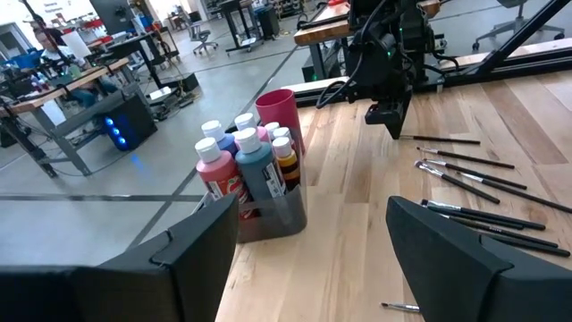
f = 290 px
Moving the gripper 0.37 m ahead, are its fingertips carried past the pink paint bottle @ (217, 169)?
yes
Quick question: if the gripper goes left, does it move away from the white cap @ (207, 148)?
no
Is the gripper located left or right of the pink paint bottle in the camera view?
right
